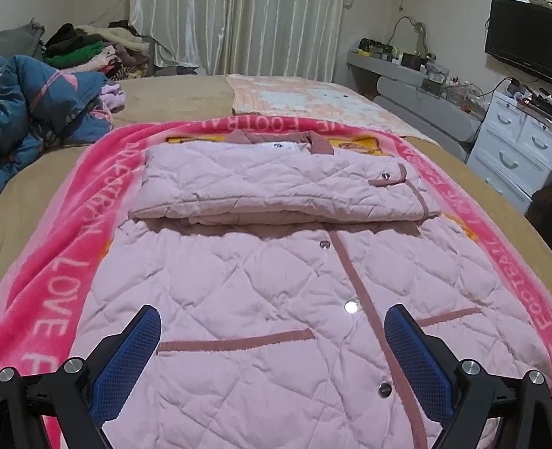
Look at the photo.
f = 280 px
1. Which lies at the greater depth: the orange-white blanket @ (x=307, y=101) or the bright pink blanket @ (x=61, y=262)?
The orange-white blanket.
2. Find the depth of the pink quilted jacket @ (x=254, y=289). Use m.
0.283 m.
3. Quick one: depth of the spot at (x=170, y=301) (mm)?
257 mm.
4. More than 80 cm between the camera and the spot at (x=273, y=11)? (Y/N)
Y.
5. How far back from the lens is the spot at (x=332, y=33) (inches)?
90.2 in.
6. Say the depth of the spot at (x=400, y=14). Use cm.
206.3 cm.
